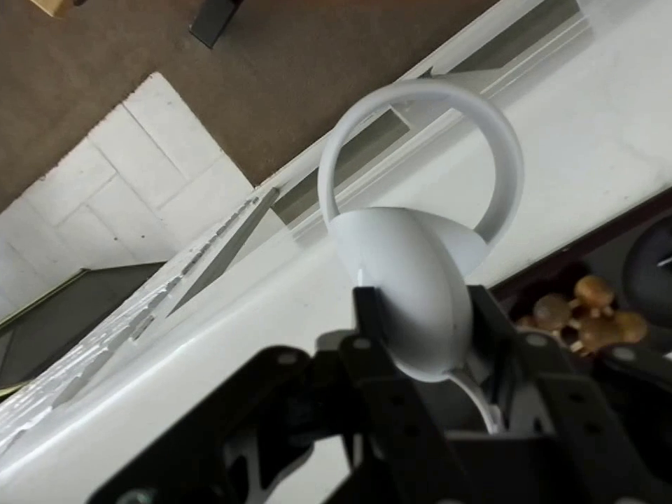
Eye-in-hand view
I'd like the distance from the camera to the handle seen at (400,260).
Approximately 172 mm.

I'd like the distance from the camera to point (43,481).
Approximately 468 mm.

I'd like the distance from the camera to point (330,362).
Approximately 126 mm.

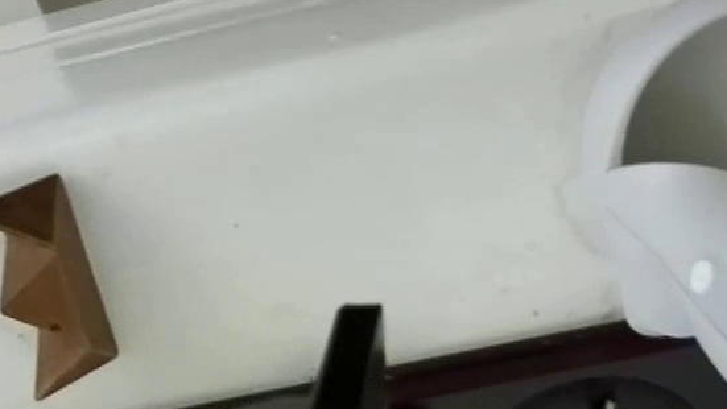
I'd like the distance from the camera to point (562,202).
Approximately 301 mm.

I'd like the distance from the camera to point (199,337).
Approximately 317 mm.

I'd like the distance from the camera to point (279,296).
Approximately 312 mm.

